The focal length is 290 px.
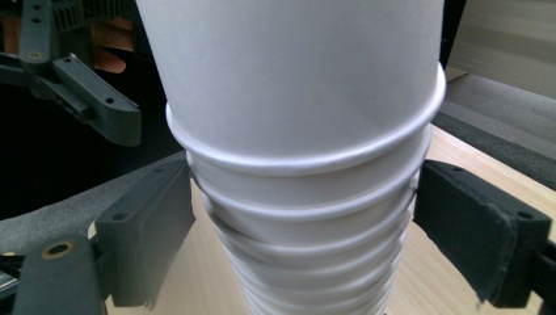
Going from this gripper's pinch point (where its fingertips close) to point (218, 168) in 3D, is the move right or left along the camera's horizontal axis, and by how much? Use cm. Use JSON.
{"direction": "left", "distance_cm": 2.3}

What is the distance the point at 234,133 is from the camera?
0.198 feet

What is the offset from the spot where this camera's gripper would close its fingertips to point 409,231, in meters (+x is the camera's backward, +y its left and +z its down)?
(-0.246, -0.158, 0.088)

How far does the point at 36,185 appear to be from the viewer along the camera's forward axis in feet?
4.137

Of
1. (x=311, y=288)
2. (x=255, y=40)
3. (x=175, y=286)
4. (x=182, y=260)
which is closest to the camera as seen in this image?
(x=255, y=40)

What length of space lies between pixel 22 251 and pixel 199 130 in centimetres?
179.4

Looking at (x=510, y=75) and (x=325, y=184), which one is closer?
(x=325, y=184)

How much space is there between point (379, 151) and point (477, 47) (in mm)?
1638

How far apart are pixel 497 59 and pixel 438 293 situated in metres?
1.389

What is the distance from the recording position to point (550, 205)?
14.12 inches

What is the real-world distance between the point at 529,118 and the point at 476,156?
137.3cm

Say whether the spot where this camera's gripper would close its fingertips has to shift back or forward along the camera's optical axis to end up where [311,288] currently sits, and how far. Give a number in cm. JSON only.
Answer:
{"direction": "back", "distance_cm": 2.2}

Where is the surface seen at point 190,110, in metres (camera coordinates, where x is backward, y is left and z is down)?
(-0.063, 0.019, -0.010)

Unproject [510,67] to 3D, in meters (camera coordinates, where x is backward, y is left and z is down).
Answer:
(-1.232, -1.015, -0.389)

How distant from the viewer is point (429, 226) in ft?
0.296

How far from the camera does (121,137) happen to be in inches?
5.25

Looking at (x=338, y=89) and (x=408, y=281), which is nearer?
(x=338, y=89)

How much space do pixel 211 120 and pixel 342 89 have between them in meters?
0.028

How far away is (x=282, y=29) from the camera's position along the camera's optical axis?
47mm

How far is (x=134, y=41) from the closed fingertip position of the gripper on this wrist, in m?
0.187

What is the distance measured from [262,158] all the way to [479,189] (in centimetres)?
5.9

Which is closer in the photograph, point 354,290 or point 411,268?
point 354,290

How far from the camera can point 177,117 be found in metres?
0.070

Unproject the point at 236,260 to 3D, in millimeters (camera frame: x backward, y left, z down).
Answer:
(-95, 14, 34)

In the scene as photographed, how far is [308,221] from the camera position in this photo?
0.070 metres

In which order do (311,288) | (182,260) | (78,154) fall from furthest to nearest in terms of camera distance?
(78,154)
(182,260)
(311,288)

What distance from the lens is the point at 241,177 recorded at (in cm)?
6.7
